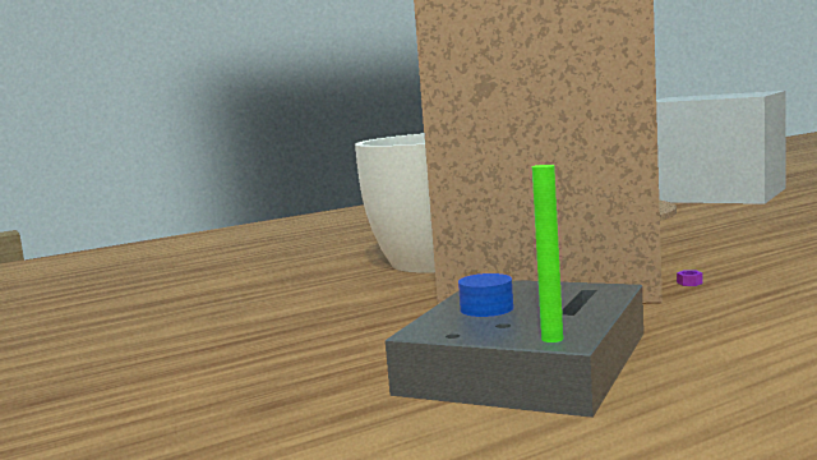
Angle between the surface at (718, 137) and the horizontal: 90 deg
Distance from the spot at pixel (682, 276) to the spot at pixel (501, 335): 0.14 metres
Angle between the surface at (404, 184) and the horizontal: 87 deg
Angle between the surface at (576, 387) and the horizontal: 90 deg
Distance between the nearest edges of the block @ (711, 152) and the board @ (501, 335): 0.29 metres
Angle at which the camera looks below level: 10 deg
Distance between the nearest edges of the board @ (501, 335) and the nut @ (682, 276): 0.07 metres
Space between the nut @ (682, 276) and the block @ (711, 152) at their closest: 0.21 metres
